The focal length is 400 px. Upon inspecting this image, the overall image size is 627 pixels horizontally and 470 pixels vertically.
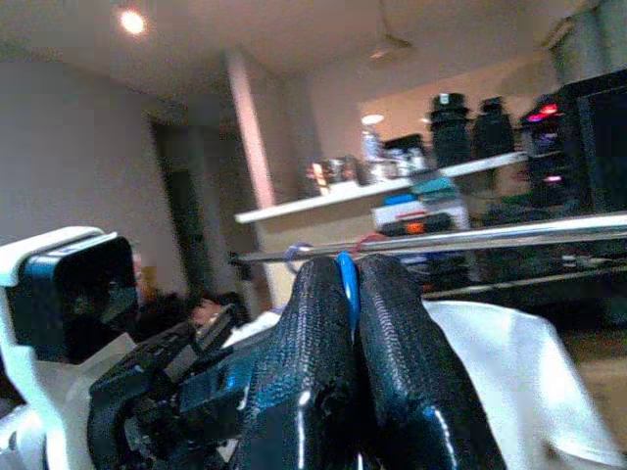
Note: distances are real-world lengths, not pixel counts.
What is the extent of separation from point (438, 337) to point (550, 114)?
1.222m

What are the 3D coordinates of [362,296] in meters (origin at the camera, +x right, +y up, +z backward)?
(0.010, -0.013, -0.078)

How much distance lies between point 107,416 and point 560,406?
21.15 inches

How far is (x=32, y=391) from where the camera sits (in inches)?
5.45

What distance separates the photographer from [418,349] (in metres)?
0.062

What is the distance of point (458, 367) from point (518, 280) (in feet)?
3.277

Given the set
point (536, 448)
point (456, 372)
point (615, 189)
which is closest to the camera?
point (456, 372)

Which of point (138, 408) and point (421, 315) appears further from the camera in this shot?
point (138, 408)

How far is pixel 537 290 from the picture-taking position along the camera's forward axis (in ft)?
2.994

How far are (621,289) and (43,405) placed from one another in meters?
1.089

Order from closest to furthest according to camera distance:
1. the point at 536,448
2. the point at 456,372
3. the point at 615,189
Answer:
the point at 456,372, the point at 536,448, the point at 615,189

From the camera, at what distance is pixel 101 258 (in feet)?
0.520

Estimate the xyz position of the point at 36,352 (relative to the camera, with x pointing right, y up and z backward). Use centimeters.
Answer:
(-10.0, -4.4, -14.0)

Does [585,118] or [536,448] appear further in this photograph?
[585,118]

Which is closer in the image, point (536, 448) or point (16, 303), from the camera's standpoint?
point (16, 303)

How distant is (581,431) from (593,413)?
0.086ft

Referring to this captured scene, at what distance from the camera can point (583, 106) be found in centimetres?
90.4

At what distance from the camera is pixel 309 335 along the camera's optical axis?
0.064 meters

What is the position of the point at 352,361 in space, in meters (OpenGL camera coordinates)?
(0.006, -0.021, -0.064)

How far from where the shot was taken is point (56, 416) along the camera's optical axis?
5.51 inches

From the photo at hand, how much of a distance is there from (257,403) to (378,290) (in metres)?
0.031

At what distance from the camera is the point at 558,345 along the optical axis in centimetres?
49.1

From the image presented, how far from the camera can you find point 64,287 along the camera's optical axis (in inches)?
5.51
